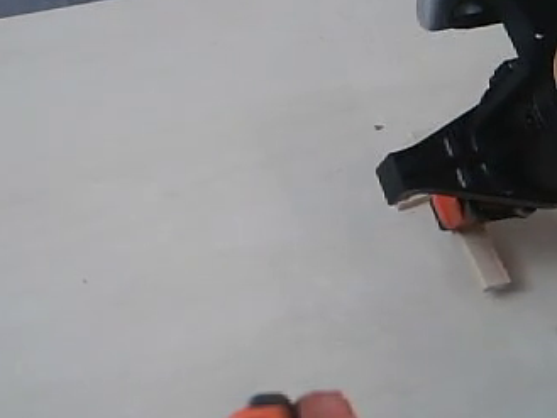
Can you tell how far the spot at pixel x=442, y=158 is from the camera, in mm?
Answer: 415
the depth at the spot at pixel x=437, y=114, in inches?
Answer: 23.2
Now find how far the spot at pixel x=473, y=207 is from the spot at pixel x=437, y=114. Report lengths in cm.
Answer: 13.0
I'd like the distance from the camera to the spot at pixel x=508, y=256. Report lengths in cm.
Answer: 50.6
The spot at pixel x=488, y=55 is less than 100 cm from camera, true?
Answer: Yes.
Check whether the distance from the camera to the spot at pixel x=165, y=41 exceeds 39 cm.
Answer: Yes.
